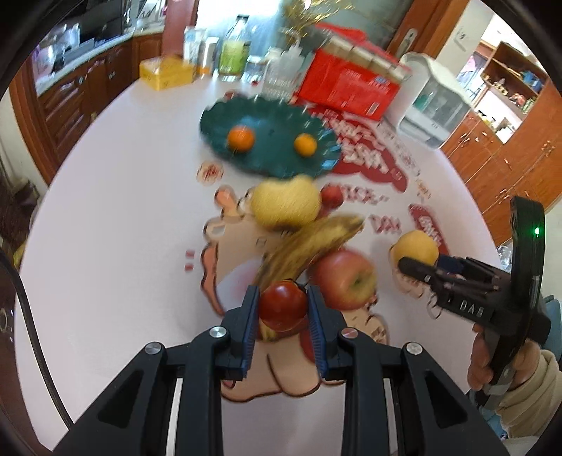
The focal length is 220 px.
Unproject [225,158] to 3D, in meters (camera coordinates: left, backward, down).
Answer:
(0.079, -0.294, -0.116)

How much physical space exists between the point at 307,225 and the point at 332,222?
0.025 m

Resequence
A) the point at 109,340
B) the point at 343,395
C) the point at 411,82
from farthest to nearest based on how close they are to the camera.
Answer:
the point at 411,82
the point at 343,395
the point at 109,340

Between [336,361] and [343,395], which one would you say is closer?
[336,361]

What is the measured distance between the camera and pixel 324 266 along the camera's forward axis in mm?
199

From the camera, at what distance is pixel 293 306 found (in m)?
0.106

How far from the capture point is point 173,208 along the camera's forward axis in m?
0.232

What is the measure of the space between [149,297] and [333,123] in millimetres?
501

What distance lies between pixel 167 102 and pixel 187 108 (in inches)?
2.33

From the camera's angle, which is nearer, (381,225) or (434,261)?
(434,261)

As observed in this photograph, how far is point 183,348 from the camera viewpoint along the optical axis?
70 millimetres

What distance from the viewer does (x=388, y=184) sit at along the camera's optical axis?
38.4 cm

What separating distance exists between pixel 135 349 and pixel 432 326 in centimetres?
38.5

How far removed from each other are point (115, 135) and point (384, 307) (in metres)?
0.500

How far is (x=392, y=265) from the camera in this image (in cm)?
28.2

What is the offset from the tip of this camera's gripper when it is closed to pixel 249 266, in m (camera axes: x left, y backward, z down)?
(0.032, -0.095, -0.005)

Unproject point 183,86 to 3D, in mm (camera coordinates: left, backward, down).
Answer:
(233, -392, -369)

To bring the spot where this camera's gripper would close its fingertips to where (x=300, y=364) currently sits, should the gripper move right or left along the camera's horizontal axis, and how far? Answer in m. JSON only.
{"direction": "right", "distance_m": 0.021}

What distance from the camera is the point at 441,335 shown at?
246 mm

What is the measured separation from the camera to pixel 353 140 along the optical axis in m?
0.433

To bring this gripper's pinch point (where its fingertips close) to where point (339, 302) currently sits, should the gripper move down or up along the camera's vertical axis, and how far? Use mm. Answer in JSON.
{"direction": "down", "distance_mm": 24}

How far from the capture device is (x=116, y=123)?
27.9 cm

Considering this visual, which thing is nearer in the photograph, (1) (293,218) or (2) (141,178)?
(1) (293,218)

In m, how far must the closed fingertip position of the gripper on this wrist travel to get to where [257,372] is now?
0.103

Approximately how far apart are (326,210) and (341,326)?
193 millimetres

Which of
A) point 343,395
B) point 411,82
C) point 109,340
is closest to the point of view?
point 109,340

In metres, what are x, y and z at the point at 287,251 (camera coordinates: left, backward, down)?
(-0.007, -0.202, 0.013)
